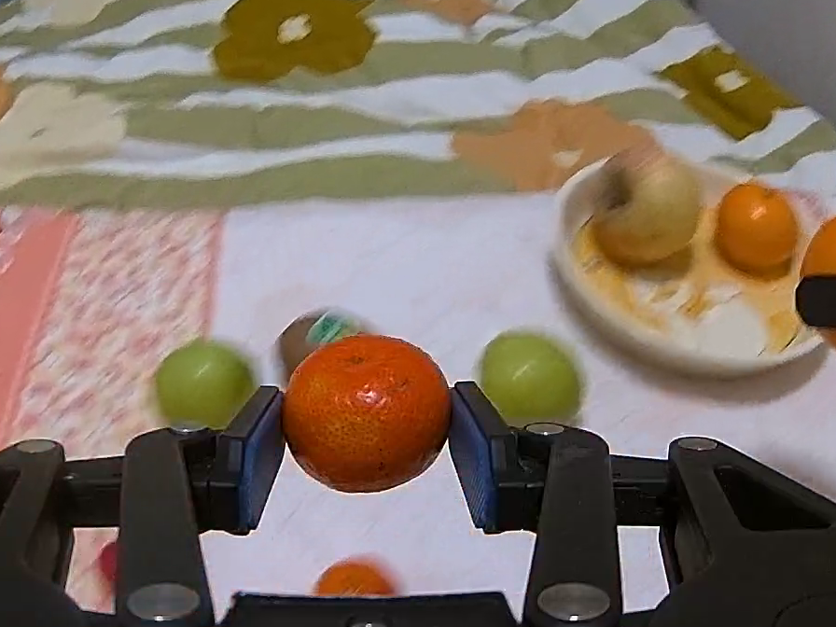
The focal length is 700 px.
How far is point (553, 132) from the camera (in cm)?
89.1
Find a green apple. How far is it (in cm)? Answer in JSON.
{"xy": [532, 381], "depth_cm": 31.4}
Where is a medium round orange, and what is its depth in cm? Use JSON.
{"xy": [367, 411], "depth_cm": 13.8}
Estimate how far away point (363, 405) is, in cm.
13.9
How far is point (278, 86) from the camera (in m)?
0.974
